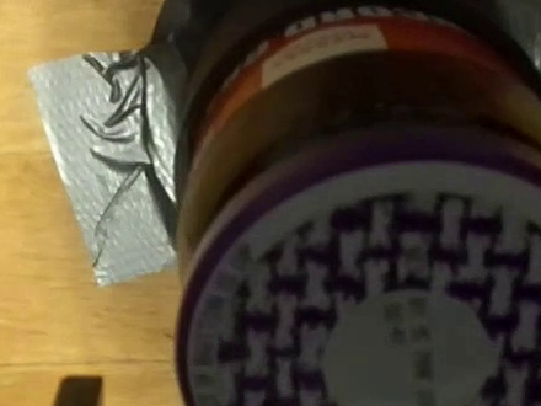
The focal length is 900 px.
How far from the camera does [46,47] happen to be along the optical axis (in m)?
0.244

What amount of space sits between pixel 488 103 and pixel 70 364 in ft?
0.604

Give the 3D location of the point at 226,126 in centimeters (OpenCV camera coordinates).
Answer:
(-0.8, -1.3, 15.2)

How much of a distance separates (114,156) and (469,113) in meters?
0.140

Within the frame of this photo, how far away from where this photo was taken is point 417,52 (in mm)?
150

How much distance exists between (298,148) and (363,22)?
44 mm

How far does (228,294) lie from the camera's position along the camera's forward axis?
12.6 cm

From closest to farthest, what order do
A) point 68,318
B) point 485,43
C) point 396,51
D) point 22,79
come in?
point 396,51
point 485,43
point 22,79
point 68,318

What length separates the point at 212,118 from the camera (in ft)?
0.549

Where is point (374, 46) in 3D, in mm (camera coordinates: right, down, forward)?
(17, -25, 153)

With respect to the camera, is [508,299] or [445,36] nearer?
[508,299]

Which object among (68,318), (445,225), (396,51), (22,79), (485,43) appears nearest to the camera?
(445,225)

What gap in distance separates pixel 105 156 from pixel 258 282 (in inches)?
5.43

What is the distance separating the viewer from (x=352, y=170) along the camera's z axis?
12.1 centimetres

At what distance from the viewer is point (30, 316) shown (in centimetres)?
27.5

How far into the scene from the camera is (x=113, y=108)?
0.817ft

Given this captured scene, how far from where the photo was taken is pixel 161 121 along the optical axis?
0.811ft

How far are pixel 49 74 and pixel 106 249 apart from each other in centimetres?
5.3

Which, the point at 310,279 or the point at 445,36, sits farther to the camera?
the point at 445,36

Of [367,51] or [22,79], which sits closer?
[367,51]

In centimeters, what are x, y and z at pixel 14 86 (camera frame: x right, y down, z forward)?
(-7.1, -3.2, 24.8)

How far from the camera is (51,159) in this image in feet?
0.839

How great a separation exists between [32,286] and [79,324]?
0.019m
